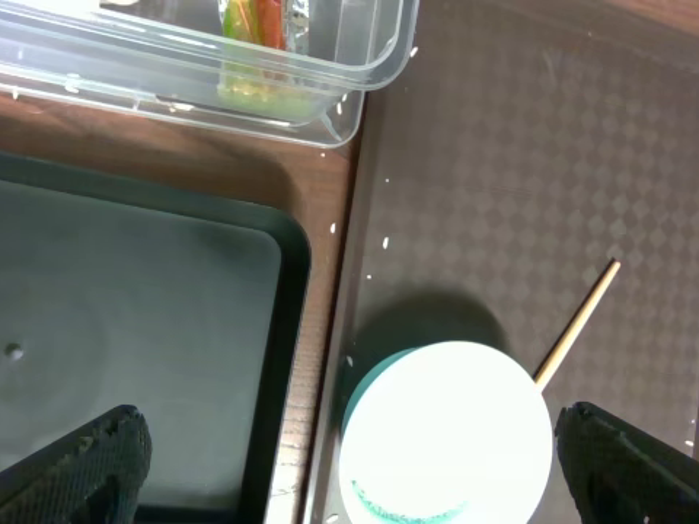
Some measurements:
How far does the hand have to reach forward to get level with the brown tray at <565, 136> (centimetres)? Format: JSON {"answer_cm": 25.1}
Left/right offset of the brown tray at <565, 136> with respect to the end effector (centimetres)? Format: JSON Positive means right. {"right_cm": 14.5}
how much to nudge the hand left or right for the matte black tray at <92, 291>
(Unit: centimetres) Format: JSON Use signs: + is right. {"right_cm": -13.3}
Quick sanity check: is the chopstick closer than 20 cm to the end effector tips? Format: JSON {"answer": false}
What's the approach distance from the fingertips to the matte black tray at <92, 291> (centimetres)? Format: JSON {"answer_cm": 14.1}
